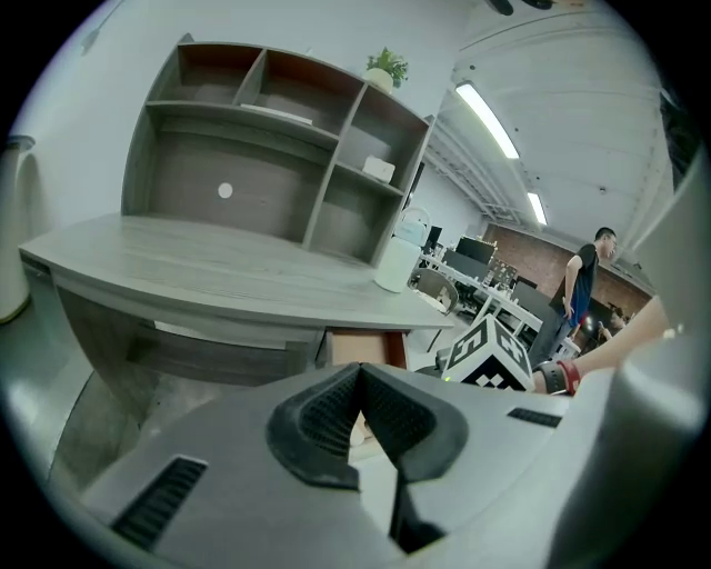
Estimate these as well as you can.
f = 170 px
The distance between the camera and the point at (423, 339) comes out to 1.64 m.
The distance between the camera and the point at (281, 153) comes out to 0.42 m.
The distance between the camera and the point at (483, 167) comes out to 2.34 m.
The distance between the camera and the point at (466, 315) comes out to 3.03 m.
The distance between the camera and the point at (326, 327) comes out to 0.28 m.
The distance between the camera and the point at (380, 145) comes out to 0.50 m.
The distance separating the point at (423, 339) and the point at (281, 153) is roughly 1.84 m.
